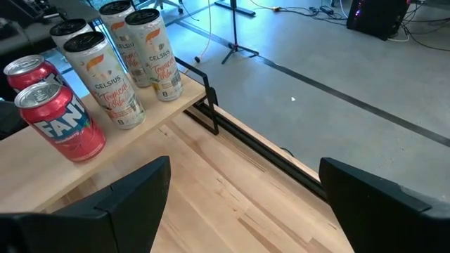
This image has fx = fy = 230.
Do you think the white can at pixel [93, 59] is narrow enough for the gripper fingers if they open to 8 cm?
[A] No [B] Yes
[B]

Using the red can at pixel [30, 70] as the origin, is the silver can at pixel [72, 27] up or down along the image's vertical axis?
[A] up [B] down
[A]

The spot occupied by the white can at pixel [93, 59] is where the silver can at pixel [72, 27] needs to end up; what move in the camera's left/right, up/down and forward/back directions gets it there?
[A] 5.8 cm left; 6.1 cm down; 4.3 cm back [B] 5.8 cm right; 6.1 cm down; 4.3 cm back [C] 5.8 cm left; 6.1 cm up; 4.3 cm back [D] 5.8 cm right; 6.1 cm up; 4.3 cm back
[B]

